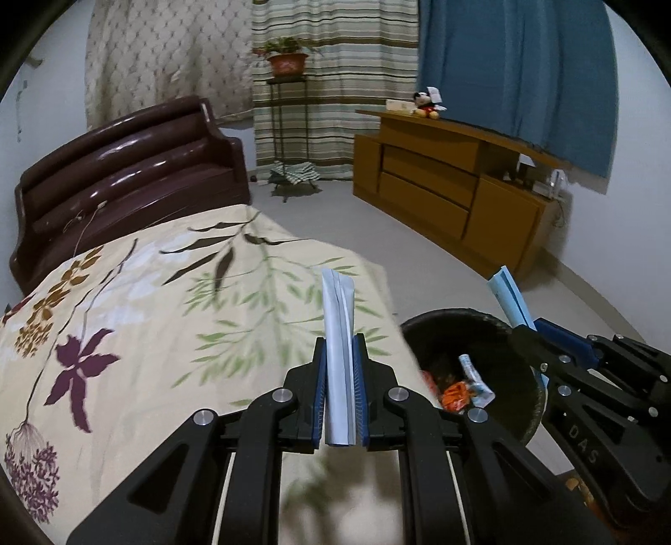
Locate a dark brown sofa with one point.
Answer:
(126, 168)

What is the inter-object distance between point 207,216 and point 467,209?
3.752 ft

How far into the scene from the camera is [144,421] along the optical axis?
0.424ft

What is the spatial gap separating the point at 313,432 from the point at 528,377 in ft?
1.163

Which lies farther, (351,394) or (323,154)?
(323,154)

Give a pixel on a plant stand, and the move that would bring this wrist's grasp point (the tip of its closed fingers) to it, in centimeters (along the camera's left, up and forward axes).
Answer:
[287, 80], offset (37.3, 146.8, 126.0)

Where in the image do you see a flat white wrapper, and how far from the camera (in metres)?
[339,319], 0.121 metres

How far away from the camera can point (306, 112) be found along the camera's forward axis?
166.6cm

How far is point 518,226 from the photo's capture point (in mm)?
896

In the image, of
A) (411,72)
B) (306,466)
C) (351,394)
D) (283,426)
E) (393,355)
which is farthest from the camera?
(411,72)

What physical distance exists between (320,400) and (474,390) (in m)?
0.365

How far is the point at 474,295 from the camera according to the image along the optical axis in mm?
1088

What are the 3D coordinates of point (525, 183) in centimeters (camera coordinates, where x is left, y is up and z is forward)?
(-89.1, 47.3, 93.1)

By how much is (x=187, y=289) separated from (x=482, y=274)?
1300 millimetres

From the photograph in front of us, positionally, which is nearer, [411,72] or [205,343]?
[205,343]

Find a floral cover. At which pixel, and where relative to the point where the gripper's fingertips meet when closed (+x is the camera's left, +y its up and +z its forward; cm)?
(126, 315), offset (22.9, -0.1, 7.4)

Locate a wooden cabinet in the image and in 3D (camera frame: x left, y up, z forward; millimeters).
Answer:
(453, 197), at (-573, 424, 1156)

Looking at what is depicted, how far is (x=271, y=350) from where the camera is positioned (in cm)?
18.9

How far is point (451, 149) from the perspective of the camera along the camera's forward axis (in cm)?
100.8

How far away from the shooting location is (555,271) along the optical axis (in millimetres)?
1192

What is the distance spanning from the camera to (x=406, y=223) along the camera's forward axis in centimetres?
155.0

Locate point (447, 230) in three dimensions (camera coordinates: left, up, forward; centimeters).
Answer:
(-57.7, 27.5, 127.7)

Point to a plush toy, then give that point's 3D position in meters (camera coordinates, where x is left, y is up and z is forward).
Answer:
(428, 105), at (-0.519, 1.032, 1.179)
